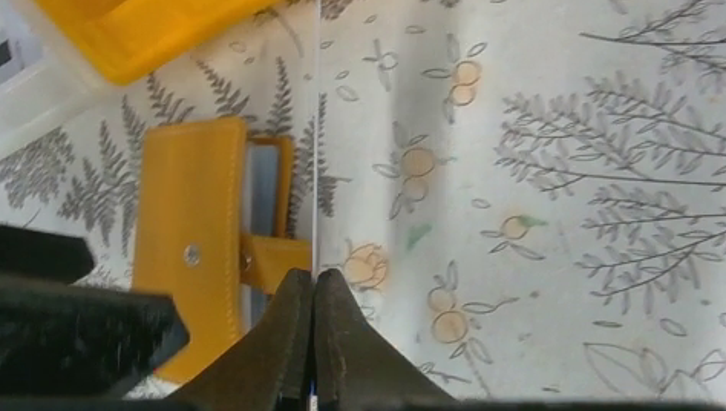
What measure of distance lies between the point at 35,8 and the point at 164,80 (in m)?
0.067

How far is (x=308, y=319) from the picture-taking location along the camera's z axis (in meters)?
0.111

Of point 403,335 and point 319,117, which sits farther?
point 319,117

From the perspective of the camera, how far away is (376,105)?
258mm

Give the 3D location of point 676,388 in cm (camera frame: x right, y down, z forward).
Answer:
(9.5, 5.6, 20.8)

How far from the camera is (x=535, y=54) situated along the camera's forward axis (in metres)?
0.234

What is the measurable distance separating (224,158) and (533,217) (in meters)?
0.113

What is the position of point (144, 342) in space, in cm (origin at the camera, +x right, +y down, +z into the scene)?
(-5.2, 3.3, 15.5)

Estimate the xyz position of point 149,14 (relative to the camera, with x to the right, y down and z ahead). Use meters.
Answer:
(-0.083, -0.074, 0.252)

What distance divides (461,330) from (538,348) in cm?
2.7

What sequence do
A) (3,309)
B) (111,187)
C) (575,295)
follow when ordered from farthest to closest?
(111,187)
(575,295)
(3,309)

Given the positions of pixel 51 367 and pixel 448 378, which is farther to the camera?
pixel 448 378

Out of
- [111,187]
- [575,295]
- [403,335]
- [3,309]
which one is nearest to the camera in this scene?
[3,309]

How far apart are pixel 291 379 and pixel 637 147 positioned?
0.170 metres

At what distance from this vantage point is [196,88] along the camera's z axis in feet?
0.969

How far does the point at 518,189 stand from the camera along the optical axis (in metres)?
0.233

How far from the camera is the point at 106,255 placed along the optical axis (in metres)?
0.311

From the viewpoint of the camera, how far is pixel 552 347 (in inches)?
8.84

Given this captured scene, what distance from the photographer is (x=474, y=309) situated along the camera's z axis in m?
0.236

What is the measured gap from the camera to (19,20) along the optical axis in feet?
1.131

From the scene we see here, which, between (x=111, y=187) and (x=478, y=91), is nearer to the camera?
(x=478, y=91)

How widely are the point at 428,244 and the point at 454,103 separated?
0.172 feet

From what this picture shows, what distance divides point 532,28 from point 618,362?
115 millimetres
